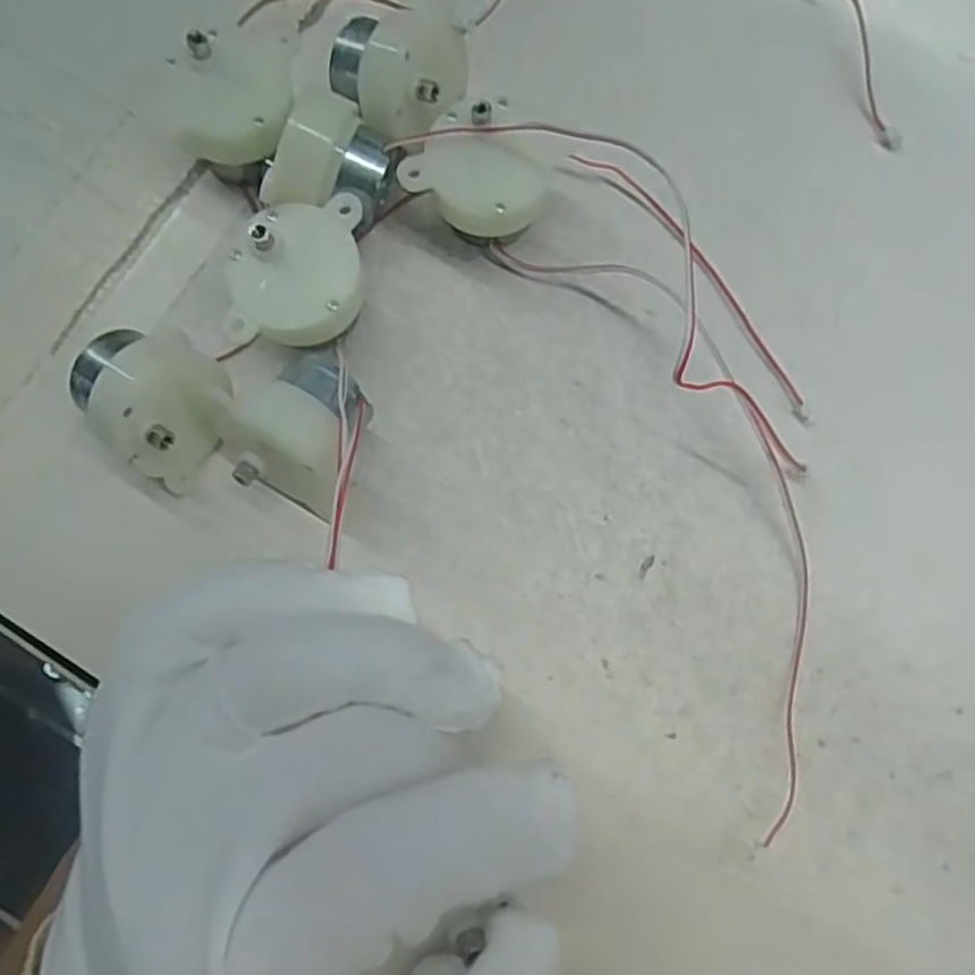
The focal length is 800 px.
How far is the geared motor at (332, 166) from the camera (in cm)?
20.4
